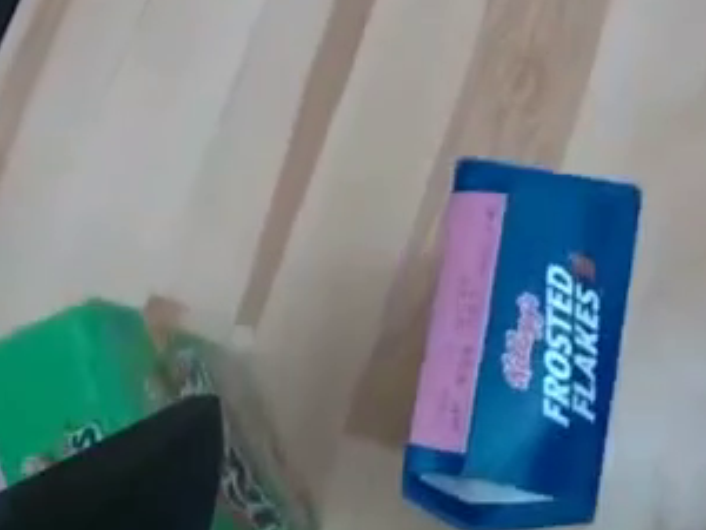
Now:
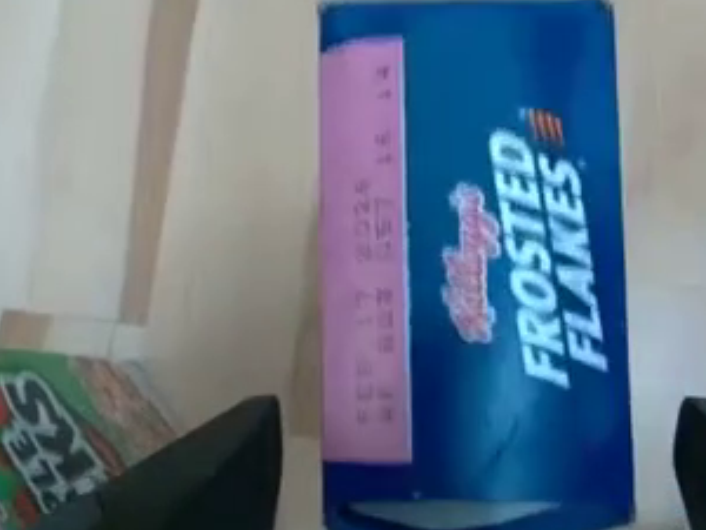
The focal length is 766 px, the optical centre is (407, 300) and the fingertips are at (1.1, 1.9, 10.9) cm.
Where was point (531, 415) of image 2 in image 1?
[541, 440]
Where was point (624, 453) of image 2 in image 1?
[594, 476]
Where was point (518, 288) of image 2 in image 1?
[548, 362]
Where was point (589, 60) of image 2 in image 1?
[620, 227]
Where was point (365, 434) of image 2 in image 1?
[439, 431]
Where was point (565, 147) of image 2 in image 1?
[594, 281]
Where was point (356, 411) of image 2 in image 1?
[436, 416]
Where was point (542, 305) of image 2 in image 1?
[561, 375]
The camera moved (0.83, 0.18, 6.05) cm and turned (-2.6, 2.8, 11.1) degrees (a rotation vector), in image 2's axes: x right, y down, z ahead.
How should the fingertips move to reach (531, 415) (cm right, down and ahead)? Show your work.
Same point in image 1: (541, 440)
Lens distortion: small
With the camera's turn undone = (541, 440) rotated by (2.6, -2.8, -11.1) degrees = (523, 379)
Shift in y = 379 - 415 = -36 px
Pixels from centre = 379 - 300 = 79 px
Depth = (focal length × move down - pixels from centre × move ahead) / shift = (766 × 0.18 - 79 × 6.05) / (-36) = (137.88 - 477.95) / (-36) = -340.07 / (-36) = 9.4 cm
Right of the camera = (x - centre x) × depth / focal length = (531 - 407) × 9.4 / 766 = 1.5 cm
Down from the camera = (y - centre y) × depth / focal length = (415 - 300) × 9.4 / 766 = 1.4 cm
From the fingertips = (right, down, depth) - fingertips = (1.5, 1.4, 9.4) - (1.1, 1.9, 10.9) = (0.4, -0.5, -1.5) cm
Would the fingertips close on that exact spot? yes
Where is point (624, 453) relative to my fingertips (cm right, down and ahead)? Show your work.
Same point in image 1: (594, 476)
Lens distortion: small
With the camera's turn undone = (594, 476) rotated by (2.6, -2.8, -11.1) degrees = (580, 403)
Shift in y = 403 - 453 = -50 px
Pixels from centre = 403 - 300 = 103 px
Depth = (focal length × move down - pixels from centre × move ahead) / shift = (766 × 0.18 - 103 × 6.05) / (-50) = (137.88 - 623.15) / (-50) = -485.27 / (-50) = 9.7 cm
Right of the camera = (x - centre x) × depth / focal length = (624 - 407) × 9.7 / 766 = 2.7 cm
Down from the camera = (y - centre y) × depth / focal length = (453 - 300) × 9.7 / 766 = 1.9 cm
From the fingertips = (right, down, depth) - fingertips = (2.7, 1.9, 9.7) - (1.1, 1.9, 10.9) = (1.6, 0.0, -1.2) cm
Would the fingertips close on that exact spot? yes
